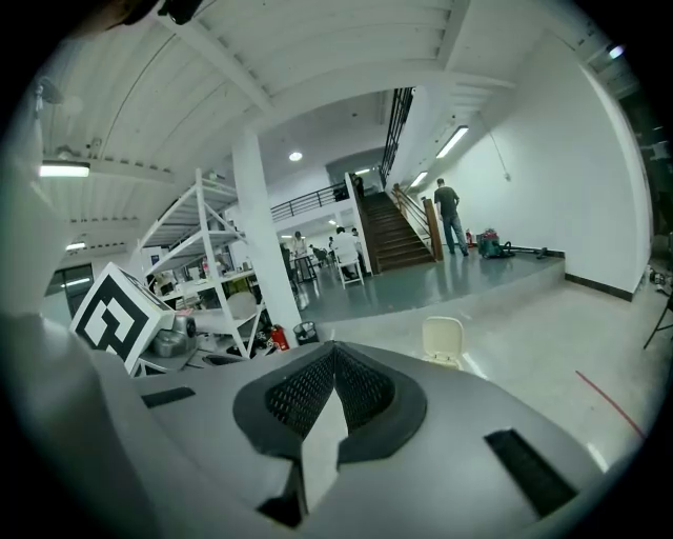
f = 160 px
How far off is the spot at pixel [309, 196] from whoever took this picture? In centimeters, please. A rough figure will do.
About 721 cm.
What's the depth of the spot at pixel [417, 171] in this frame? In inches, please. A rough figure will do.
Close to 170 in.
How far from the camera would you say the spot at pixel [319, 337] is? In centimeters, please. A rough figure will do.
166 cm.
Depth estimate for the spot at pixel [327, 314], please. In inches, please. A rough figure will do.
Roughly 73 in from the viewpoint.
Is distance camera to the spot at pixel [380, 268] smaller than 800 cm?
yes
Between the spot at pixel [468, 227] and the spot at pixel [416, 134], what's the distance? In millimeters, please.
I'd say 2533 mm.
